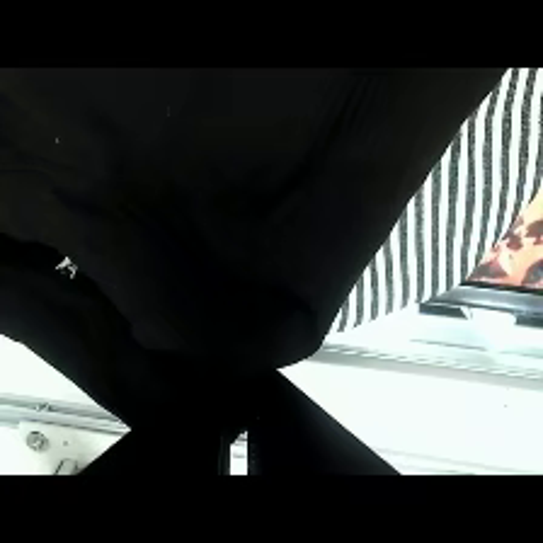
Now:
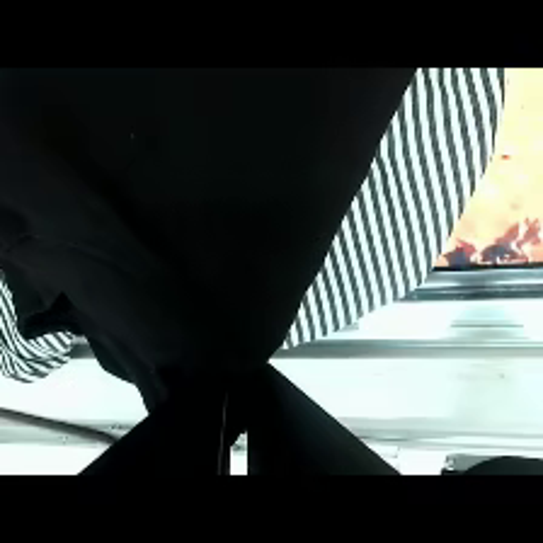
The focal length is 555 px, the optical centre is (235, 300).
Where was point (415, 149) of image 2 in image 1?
[497, 140]
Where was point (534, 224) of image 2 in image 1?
out of view
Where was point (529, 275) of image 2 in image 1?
out of view
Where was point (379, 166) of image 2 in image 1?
[448, 152]
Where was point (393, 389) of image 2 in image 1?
[387, 404]
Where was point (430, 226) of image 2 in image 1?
[482, 233]
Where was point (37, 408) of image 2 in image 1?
out of view
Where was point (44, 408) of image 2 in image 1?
out of view
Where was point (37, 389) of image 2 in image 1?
out of view
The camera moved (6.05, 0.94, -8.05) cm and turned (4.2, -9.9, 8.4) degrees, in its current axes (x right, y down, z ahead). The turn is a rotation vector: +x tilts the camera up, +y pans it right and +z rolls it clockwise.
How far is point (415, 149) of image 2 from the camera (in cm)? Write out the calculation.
Same point in image 1: (497, 140)
Lens distortion: small
Corrected for the turn = (497, 140) rotated by (-4.2, 9.9, -8.4) degrees = (591, 123)
Parallax in x = 591 − 415 = 176 px
Pixels from centre = 591 − 235 = 356 px
Depth = (focal length × move right − pixels from centre × move ahead) / parallax = (555 × 6.05 − 356 × (-8.05)) / 176 = (3357.75 − (-2865.8)) / 176 = 6223.55 / 176 = 35.4 cm
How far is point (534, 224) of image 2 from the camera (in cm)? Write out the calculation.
Same point in image 1: out of view, so can't triangulate
Depth ≈ 36.5 cm
